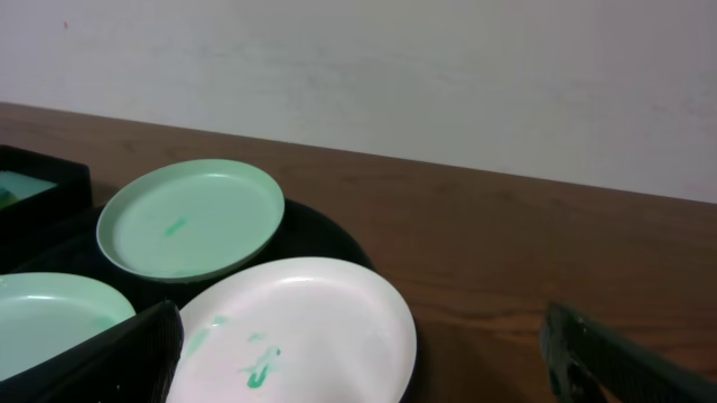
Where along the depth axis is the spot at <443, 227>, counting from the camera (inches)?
Its depth is about 17.3 in.
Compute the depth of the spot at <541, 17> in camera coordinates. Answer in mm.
Roughly 466 mm.
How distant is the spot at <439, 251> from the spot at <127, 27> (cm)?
Somewhere around 63.9 cm.
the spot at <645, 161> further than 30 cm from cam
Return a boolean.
true
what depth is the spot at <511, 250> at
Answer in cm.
40.7 cm or so.
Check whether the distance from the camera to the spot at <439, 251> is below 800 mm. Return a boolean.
true
